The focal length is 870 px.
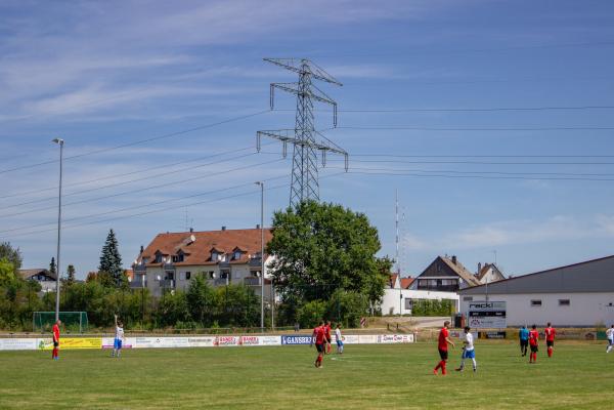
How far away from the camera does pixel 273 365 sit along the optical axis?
131 feet

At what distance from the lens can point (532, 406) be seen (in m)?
21.7

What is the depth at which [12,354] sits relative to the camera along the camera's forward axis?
5272 cm

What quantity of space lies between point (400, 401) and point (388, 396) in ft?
4.69

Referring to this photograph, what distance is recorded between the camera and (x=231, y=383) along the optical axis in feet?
93.8

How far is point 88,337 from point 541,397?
47.3 metres

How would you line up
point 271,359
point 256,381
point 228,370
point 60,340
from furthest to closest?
1. point 60,340
2. point 271,359
3. point 228,370
4. point 256,381

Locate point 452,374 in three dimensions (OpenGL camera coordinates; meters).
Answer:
(5.58, -6.48, -33.31)

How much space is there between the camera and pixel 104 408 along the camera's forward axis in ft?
68.7

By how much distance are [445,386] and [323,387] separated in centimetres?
386

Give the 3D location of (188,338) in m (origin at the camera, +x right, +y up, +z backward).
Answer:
(-9.09, -10.27, -67.00)

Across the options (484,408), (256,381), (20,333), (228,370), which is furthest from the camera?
(20,333)

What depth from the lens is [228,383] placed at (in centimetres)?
2856

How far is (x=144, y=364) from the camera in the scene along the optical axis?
1596 inches

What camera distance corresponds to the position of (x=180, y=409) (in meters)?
21.0

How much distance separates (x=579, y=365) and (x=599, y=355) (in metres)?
12.4

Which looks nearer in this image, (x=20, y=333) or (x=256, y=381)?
(x=256, y=381)

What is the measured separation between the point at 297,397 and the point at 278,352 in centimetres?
3281

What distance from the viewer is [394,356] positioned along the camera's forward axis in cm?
4950

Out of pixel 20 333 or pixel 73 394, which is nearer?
pixel 73 394

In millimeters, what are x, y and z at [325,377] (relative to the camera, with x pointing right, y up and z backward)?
(689, -6274, -31703)

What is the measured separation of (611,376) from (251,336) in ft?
140

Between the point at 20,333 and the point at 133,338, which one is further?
the point at 20,333
